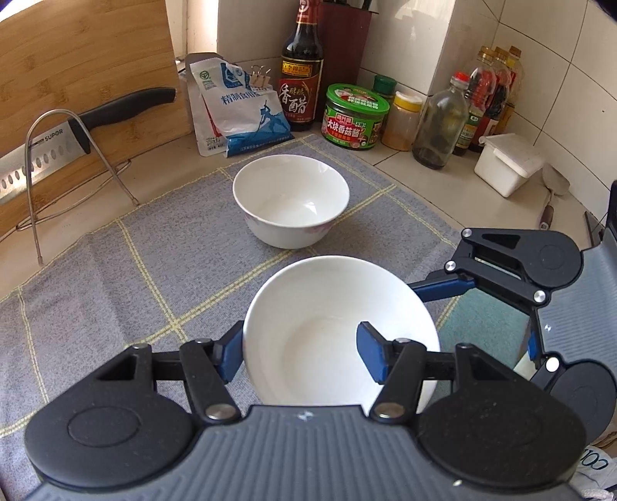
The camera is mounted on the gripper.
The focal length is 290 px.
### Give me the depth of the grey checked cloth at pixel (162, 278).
24.4 centimetres

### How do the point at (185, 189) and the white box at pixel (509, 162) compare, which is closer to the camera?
the point at (185, 189)

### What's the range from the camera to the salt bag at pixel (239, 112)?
35.5 centimetres

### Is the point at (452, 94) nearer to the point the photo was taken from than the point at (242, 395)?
no

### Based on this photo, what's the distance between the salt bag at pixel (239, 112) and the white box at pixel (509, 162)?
44.3 centimetres

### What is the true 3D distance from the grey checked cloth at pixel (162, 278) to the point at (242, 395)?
13.0 centimetres

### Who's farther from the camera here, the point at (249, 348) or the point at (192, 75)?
the point at (192, 75)

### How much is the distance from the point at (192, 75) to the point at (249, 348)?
38.1 centimetres

